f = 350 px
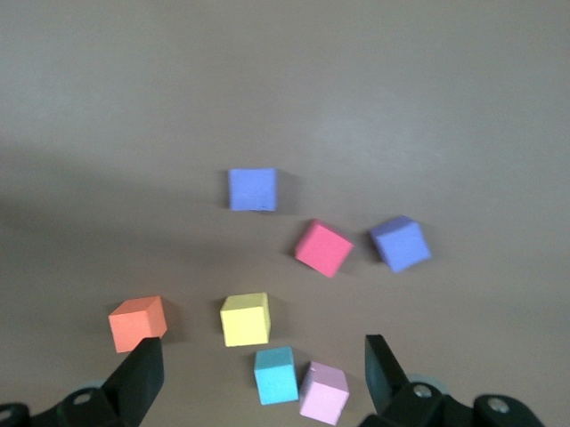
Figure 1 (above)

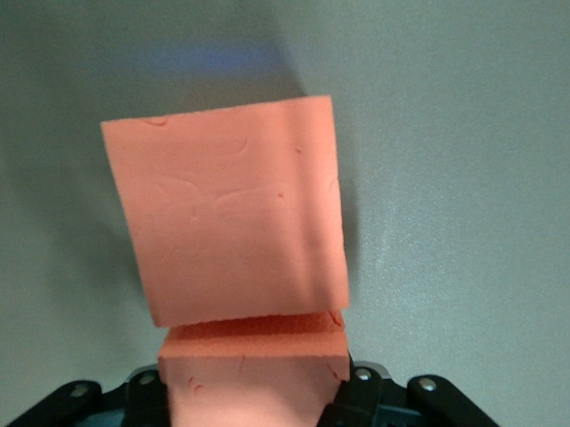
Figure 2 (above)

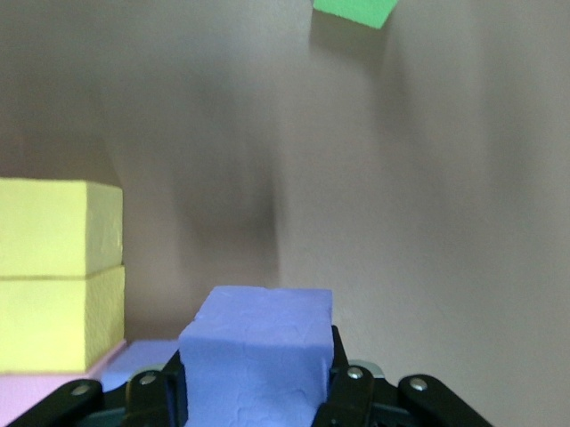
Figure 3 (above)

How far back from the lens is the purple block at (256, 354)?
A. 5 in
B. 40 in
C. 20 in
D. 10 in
A
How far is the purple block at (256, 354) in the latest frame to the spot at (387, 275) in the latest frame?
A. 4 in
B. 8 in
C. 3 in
B
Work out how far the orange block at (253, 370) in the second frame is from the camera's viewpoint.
4 in
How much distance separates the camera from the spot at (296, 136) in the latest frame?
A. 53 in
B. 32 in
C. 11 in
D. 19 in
C
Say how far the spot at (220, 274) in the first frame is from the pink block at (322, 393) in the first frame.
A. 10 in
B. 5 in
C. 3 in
A
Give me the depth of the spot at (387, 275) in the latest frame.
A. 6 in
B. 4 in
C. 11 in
C
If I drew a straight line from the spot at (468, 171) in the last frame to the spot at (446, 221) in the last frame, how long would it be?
2 in
